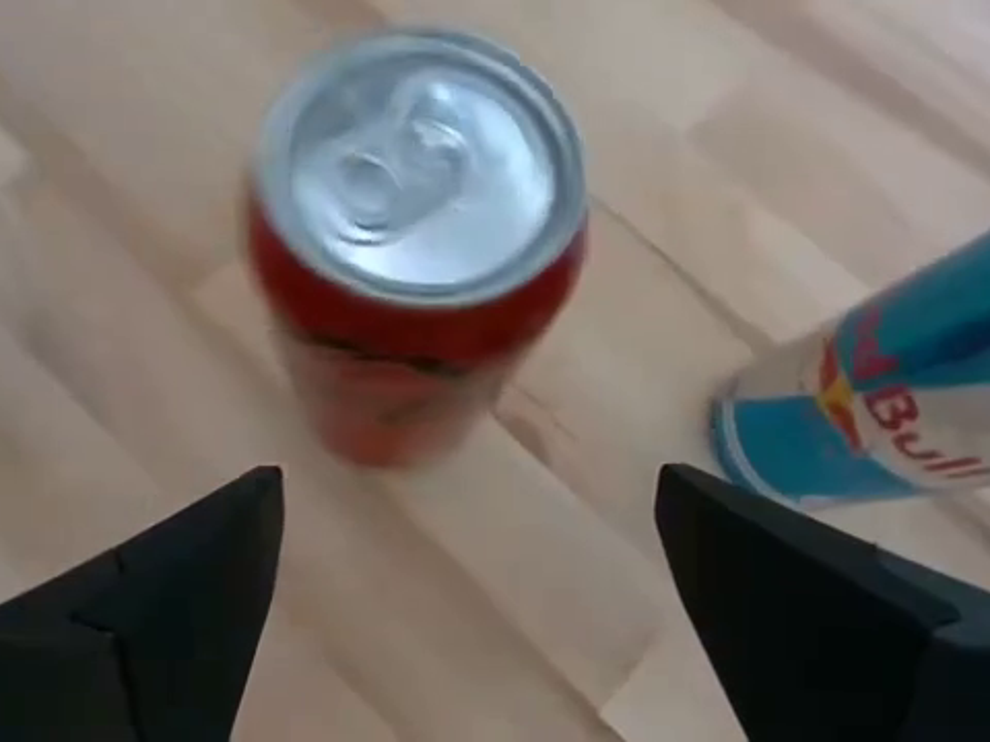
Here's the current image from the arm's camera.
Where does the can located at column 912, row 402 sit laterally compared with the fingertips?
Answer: 9.9 centimetres to the right
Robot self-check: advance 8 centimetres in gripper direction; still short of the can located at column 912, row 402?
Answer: No
